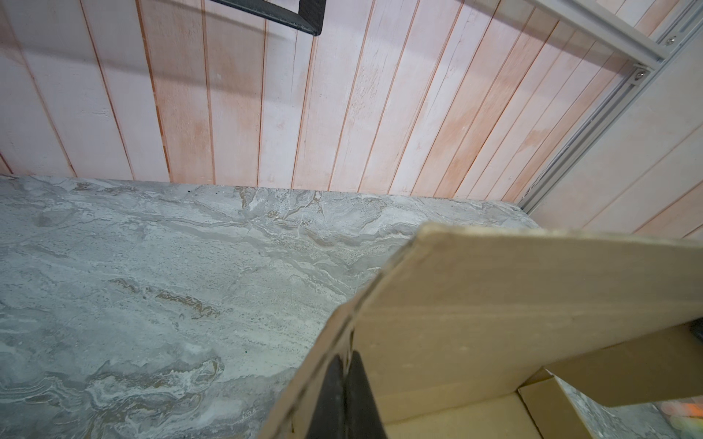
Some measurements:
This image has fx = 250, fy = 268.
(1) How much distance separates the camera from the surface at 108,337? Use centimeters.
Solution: Its depth is about 24.0 cm.
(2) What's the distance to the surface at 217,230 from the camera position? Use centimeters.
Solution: I'd say 36.4 cm.
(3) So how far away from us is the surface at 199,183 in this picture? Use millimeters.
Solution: 429 mm from the camera.
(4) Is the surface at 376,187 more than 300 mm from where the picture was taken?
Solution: Yes.
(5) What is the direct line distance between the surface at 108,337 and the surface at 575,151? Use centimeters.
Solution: Roughly 96.1 cm in a straight line.
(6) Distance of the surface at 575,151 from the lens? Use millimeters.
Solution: About 638 mm from the camera.
